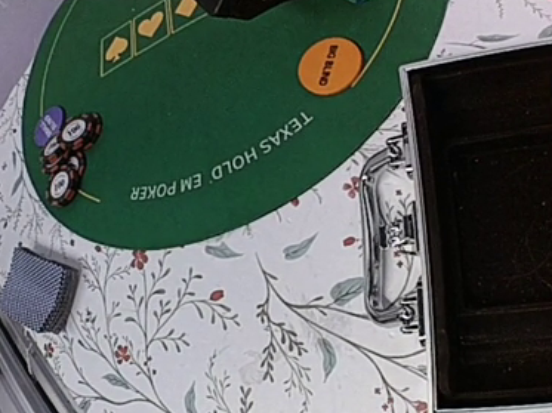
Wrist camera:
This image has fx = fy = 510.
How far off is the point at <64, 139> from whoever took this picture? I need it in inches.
Around 17.7 inches.
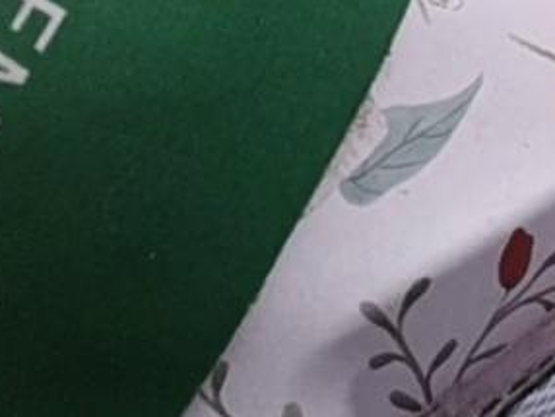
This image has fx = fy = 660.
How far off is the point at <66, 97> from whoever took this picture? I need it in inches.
Around 3.3 inches.
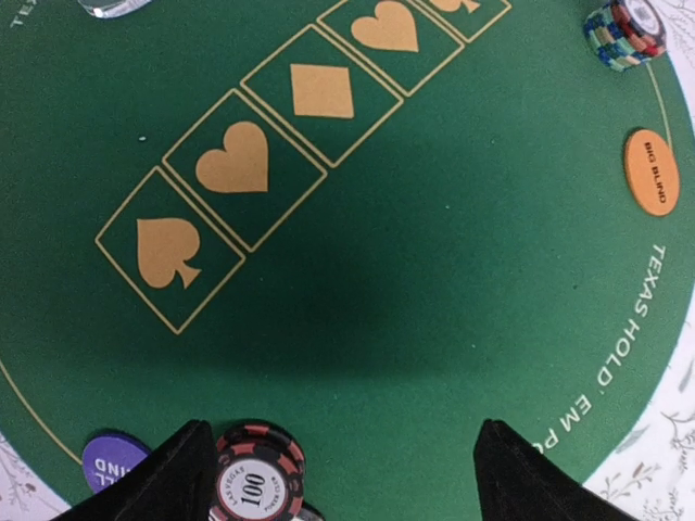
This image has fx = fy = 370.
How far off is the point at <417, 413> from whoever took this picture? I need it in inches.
Around 5.6 inches.
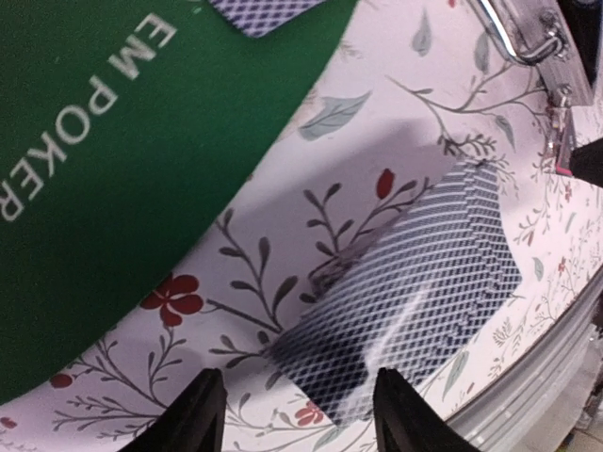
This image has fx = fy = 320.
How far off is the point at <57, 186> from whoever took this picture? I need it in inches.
Around 2.7 inches.
